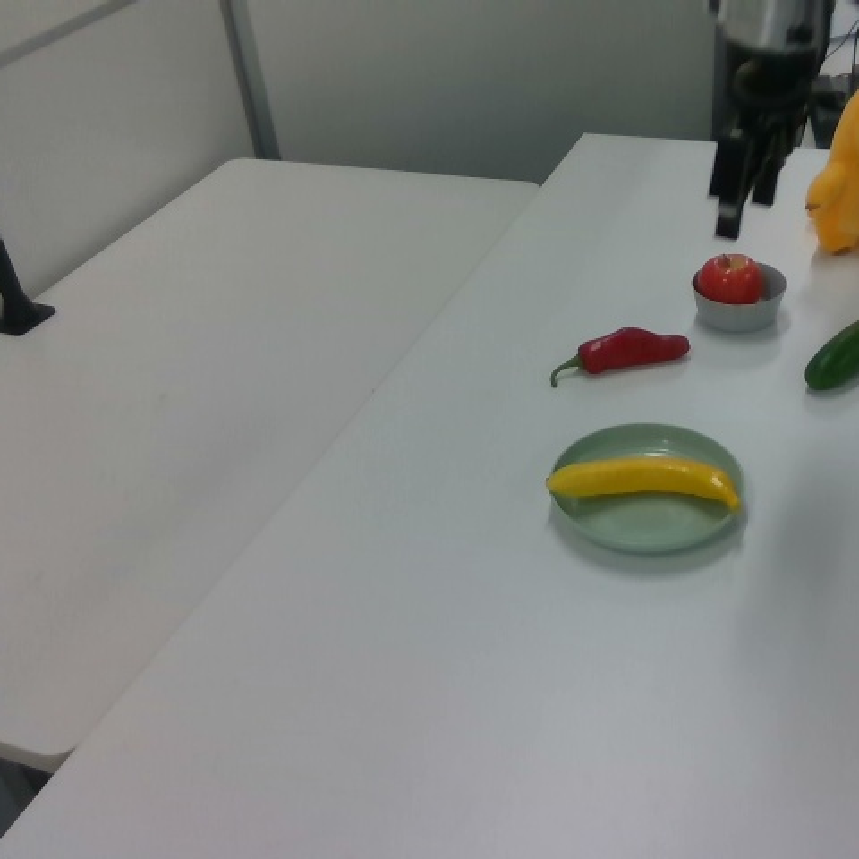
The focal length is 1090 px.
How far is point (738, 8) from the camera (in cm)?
89.6
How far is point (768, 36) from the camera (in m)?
0.89
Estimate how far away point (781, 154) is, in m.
1.01
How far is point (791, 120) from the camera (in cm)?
101.7
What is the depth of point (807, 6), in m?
0.87
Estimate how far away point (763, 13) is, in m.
0.88
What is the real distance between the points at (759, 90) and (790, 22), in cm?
6.1
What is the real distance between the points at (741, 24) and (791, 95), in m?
0.07
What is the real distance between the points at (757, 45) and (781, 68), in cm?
2.8
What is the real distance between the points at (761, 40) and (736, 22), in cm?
2.8
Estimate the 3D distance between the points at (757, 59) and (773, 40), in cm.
3.5
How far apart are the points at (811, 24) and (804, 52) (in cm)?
3.9
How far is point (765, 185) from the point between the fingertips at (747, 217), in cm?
4.6
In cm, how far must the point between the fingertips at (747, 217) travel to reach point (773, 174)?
5.2
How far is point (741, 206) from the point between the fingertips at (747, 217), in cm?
6.0
